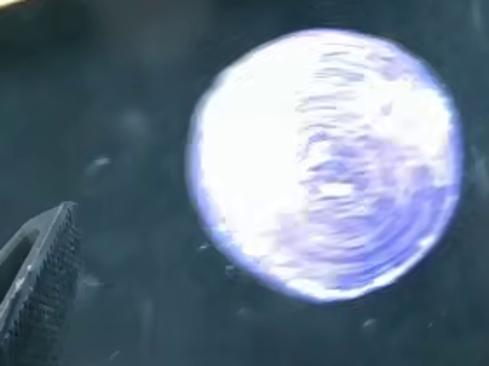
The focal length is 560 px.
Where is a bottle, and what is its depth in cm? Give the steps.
Pixel: (326, 162)
Endpoints: (326, 30), (326, 300)
Apparent span = 300 - 30 = 270 px
Actual span ~ 6.2 cm
Distance from the camera = focal length * actual span / apparent span = 560 * 6.2 / 270 = 12.9 cm
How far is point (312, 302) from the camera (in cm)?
25.3
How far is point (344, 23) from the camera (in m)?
0.24
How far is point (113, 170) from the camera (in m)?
0.23
